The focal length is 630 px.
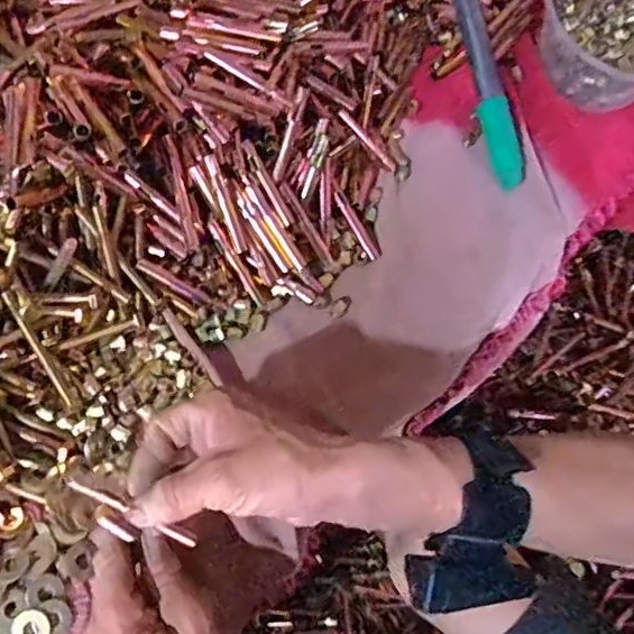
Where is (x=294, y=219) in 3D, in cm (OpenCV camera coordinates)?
(-2.2, -8.5, 54.2)

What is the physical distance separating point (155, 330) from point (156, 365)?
33 millimetres

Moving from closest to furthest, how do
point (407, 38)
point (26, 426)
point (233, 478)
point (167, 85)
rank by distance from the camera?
point (233, 478)
point (26, 426)
point (167, 85)
point (407, 38)

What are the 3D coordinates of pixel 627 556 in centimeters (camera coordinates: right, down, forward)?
(16.8, 13.1, 38.4)

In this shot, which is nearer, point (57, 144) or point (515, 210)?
point (57, 144)

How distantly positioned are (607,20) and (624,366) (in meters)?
0.509

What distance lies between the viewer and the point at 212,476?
1.148ft

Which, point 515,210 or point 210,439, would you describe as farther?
point 515,210

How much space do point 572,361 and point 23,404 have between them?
740mm

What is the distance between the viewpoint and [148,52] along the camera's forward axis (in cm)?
50.5

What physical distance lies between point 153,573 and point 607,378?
735 millimetres

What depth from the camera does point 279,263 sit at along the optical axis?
21.04 inches

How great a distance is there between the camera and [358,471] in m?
0.363

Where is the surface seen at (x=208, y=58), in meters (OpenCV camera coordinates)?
(-0.091, -0.213, 0.501)

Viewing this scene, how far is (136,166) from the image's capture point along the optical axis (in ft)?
1.644

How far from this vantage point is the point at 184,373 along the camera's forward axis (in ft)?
1.610

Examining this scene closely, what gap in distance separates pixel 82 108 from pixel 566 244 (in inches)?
17.92

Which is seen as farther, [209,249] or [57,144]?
[209,249]

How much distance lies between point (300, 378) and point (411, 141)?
276mm

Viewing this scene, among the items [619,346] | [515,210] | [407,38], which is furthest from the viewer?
[619,346]

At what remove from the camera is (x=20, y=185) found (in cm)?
45.9

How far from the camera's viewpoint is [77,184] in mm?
490

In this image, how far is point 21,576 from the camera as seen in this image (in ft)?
1.370
